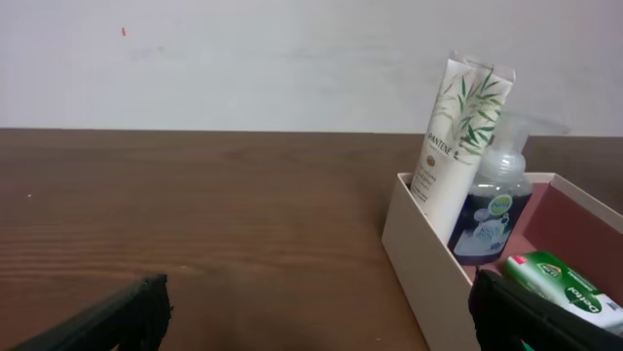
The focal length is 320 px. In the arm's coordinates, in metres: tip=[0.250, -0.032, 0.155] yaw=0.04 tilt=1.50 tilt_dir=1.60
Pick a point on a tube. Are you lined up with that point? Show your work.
Tube: at (457, 146)
Spot straight below the gripper: below the picture
Gap right in the picture ~ 0.115 m
Gap up in the picture ~ 0.159 m
Picture right, in the arm's axes = (cos(yaw), sin(yaw)) = (cos(0.04), sin(0.04)) = (0.999, 0.040)
Picture up, in the arm's axes = (-sin(yaw), cos(yaw)) = (-0.040, 0.999)
Move = gap right * picture right + gap up * picture up = 0.115 * (0.999, 0.040) + 0.159 * (-0.040, 0.999) = (0.109, 0.163) m
Target = tip + move = (0.250, -0.032) + (0.109, 0.163) = (0.359, 0.131) m
Distance to move = sqrt(0.109**2 + 0.163**2) = 0.196 m
Lined up (within 0.02 m)? 0.196 >= 0.02, so no
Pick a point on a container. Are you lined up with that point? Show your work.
Container: at (419, 253)
Spot straight below the gripper: below the picture
Gap right in the picture ~ 0.102 m
Gap up in the picture ~ 0.134 m
Picture right, in the arm's axes = (cos(yaw), sin(yaw)) = (cos(0.04), sin(0.04)) = (0.999, 0.040)
Picture up, in the arm's axes = (-sin(yaw), cos(yaw)) = (-0.040, 0.999)
Move = gap right * picture right + gap up * picture up = 0.102 * (0.999, 0.040) + 0.134 * (-0.040, 0.999) = (0.097, 0.138) m
Target = tip + move = (0.250, -0.032) + (0.097, 0.138) = (0.347, 0.106) m
Distance to move = sqrt(0.097**2 + 0.138**2) = 0.169 m
Lined up (within 0.02 m)? 0.169 >= 0.02, so no
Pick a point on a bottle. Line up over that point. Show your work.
Bottle: at (493, 201)
Spot straight below the gripper: below the picture
Gap right in the picture ~ 0.180 m
Gap up in the picture ~ 0.181 m
Picture right, in the arm's axes = (cos(yaw), sin(yaw)) = (cos(0.04), sin(0.04)) = (0.999, 0.040)
Picture up, in the arm's axes = (-sin(yaw), cos(yaw)) = (-0.040, 0.999)
Move = gap right * picture right + gap up * picture up = 0.180 * (0.999, 0.040) + 0.181 * (-0.040, 0.999) = (0.173, 0.188) m
Target = tip + move = (0.250, -0.032) + (0.173, 0.188) = (0.423, 0.156) m
Distance to move = sqrt(0.173**2 + 0.188**2) = 0.255 m
Lined up to begin with (within 0.02 m)? 0.255 >= 0.02, so no
